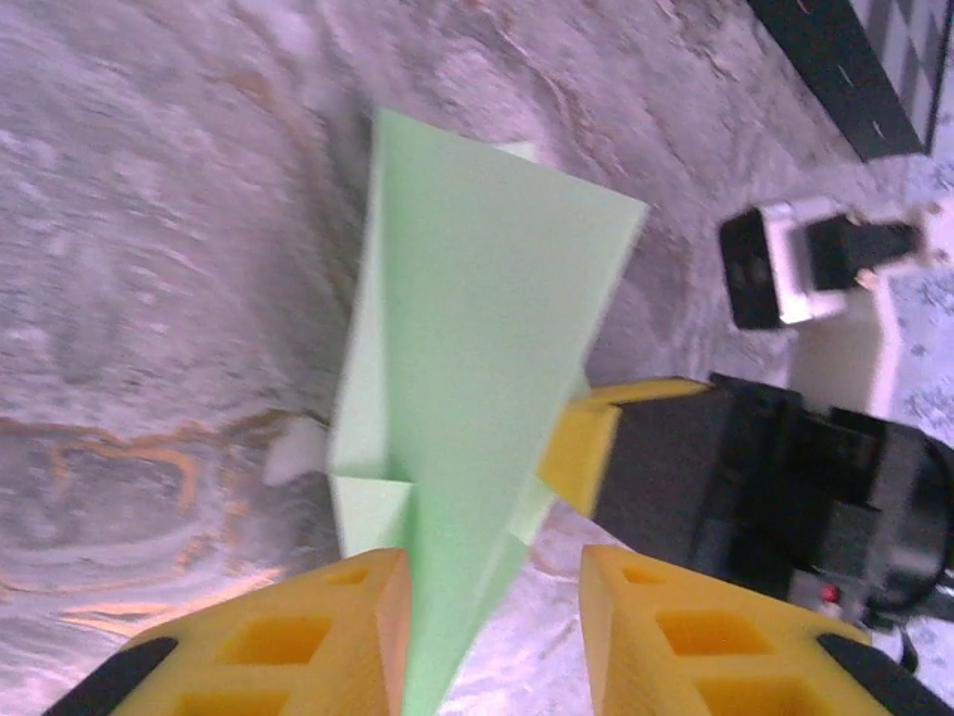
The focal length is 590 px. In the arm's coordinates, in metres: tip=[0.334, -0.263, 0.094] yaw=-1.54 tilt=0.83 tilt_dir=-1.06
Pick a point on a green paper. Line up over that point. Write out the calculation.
Green paper: at (495, 252)
Spot straight below the gripper: (276, 473)
Gap right in the picture ≈ 0.039 m
Gap up in the picture ≈ 0.056 m
Picture right, in the arm's axes = (cos(yaw), sin(yaw)) = (cos(-1.54), sin(-1.54)) = (0.031, -1.000)
Picture up, in the arm's axes = (-sin(yaw), cos(yaw)) = (1.000, 0.031)
Move = gap right × picture right + gap up × picture up = 0.039 × (0.031, -1.000) + 0.056 × (1.000, 0.031) = (0.057, -0.037) m
New position = tip + move = (0.334, -0.263) + (0.057, -0.037) = (0.391, -0.300) m
Length of the move = √(0.057² + (-0.037)²) = 0.068 m
Lined up before moving (within 0.02 m)? 0.068 ≥ 0.02, so no
